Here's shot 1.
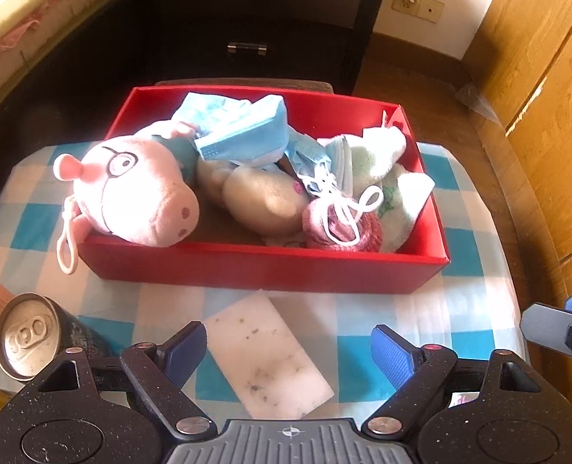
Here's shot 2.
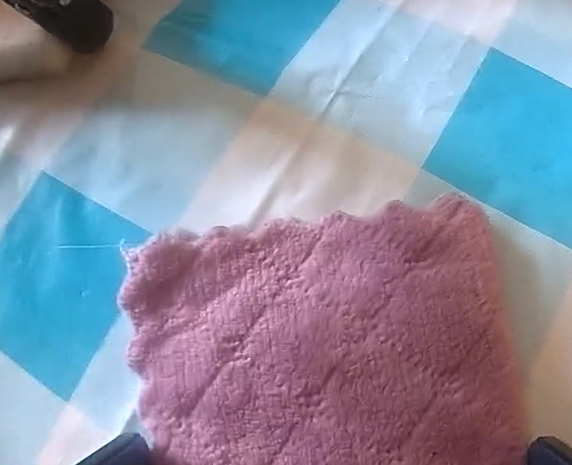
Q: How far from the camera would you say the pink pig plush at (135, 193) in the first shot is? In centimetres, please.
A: About 17.0 centimeters.
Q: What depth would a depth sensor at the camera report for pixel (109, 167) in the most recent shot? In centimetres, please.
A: About 18.3 centimeters.
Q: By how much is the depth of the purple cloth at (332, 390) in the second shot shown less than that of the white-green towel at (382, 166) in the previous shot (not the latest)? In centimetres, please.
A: 14.0 centimeters.
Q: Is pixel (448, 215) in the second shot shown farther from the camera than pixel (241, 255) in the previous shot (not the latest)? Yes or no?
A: No.
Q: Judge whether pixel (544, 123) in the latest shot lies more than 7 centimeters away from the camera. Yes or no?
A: Yes.
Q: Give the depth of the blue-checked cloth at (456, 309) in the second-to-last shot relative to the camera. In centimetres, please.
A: About 27.4 centimeters.
